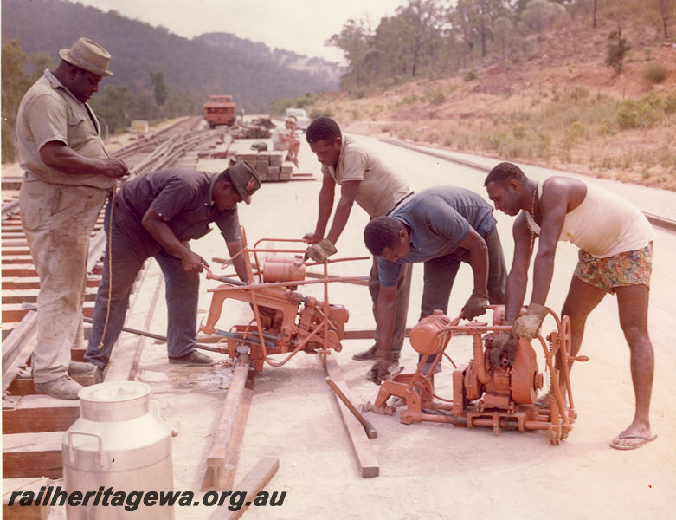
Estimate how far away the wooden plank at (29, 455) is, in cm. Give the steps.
Opposite edges: (2, 455), (61, 455)
Physical size ≈ 31.9 cm
Size in pixels = 61 - 2 = 59 px
Focal length ≈ 730 px
Depth = focal length × physical size / size in pixels = 730 × 31.9 / 59 = 394.7 cm
